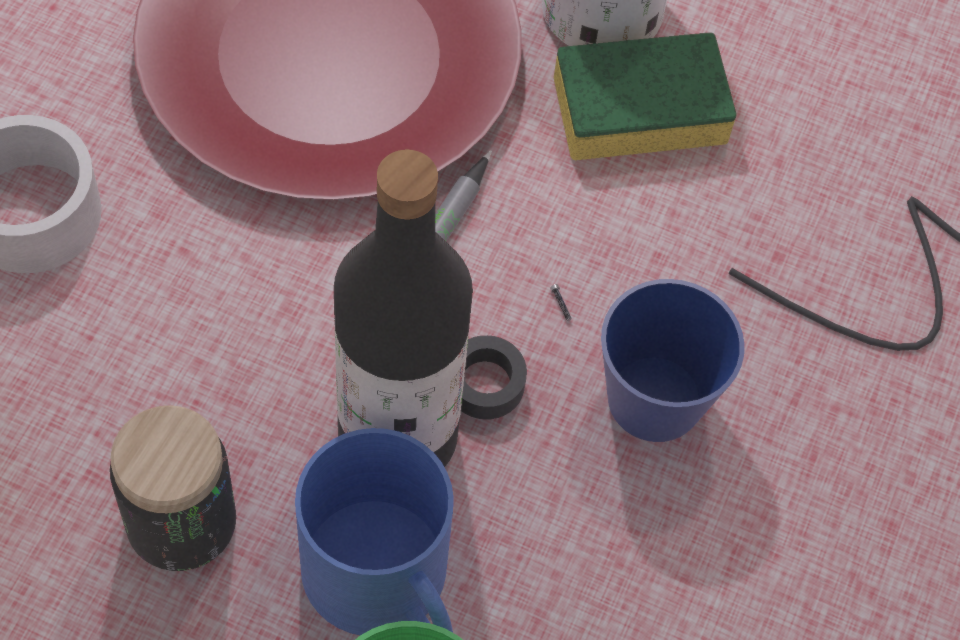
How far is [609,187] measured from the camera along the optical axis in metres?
1.274

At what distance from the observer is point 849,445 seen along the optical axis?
1.191m

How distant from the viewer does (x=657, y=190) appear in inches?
50.19

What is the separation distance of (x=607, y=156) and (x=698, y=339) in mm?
170

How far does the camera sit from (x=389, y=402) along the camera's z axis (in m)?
1.054

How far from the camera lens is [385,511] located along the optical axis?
114.9cm

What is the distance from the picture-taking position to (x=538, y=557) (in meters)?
1.144

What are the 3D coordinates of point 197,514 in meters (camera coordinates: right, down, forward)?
(-0.160, 0.110, 1.056)

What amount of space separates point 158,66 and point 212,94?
1.62 inches

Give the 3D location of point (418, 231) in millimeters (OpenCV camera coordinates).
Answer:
(-31, -44, 935)

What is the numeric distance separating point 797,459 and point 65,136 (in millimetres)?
516

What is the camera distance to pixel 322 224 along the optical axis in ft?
4.093

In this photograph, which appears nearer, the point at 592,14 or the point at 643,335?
the point at 643,335

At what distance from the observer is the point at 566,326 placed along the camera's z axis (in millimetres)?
1221

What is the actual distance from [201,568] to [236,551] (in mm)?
23

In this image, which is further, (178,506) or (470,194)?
(470,194)

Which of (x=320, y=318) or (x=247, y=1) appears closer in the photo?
(x=320, y=318)
